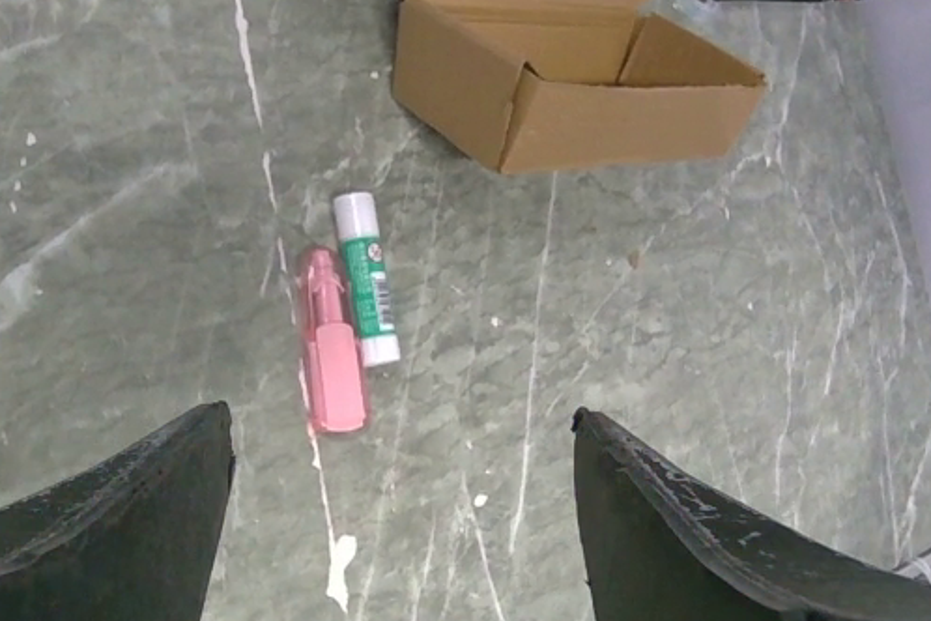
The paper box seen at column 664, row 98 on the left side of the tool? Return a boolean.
false
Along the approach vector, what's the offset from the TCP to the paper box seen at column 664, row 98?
24.4 cm
